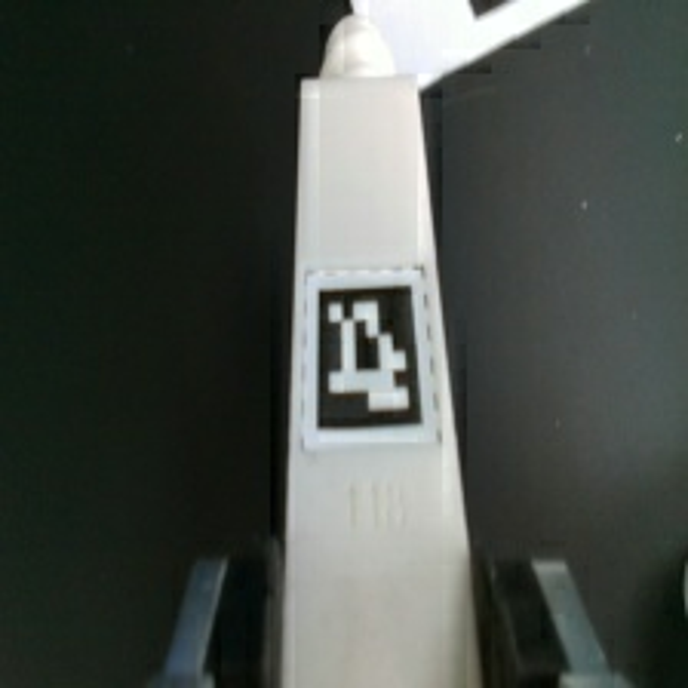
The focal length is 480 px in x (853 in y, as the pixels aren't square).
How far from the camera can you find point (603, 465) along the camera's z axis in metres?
0.183

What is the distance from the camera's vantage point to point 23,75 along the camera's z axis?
20.1 centimetres

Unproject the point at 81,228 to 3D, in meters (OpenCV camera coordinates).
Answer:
(-0.104, -0.024, 0.189)

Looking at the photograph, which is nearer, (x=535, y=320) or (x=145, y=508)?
(x=145, y=508)

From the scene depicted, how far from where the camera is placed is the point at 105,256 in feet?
0.615

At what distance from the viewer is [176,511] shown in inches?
6.74

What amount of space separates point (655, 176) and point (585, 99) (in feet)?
0.113

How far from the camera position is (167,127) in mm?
199

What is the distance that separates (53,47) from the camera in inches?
8.04

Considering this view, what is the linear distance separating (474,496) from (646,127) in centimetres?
12.3

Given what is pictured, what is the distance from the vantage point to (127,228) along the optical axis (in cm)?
19.0

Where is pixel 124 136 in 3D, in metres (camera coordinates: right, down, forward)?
(-0.091, -0.046, 0.198)

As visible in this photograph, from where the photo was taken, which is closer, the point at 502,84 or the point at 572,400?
the point at 572,400

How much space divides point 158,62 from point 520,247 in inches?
6.17

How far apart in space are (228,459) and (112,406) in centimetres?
4.4

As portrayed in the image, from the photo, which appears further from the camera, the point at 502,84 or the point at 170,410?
the point at 502,84

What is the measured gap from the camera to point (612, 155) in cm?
20.8

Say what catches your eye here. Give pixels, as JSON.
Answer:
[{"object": "leg", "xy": [376, 400]}]
